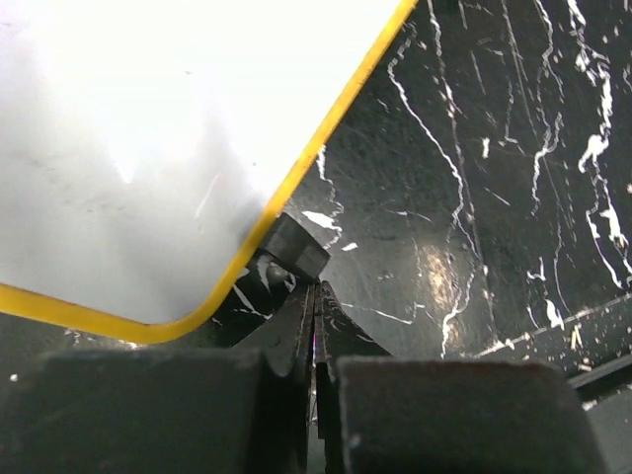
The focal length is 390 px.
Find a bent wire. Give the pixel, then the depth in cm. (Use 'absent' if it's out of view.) absent
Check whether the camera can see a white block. no
What's the camera's distance to the small black block in cm? Leave out the unit. (Use 'absent' if it's out of view.) 13.9
Determine the distance from the spot at pixel <326, 264> to the spot at pixel <53, 165>. Measure in cm. Leave out the unit. 9.8
From the camera, how far is the spot at pixel <86, 314> in cm? Leave out the unit. 12.8
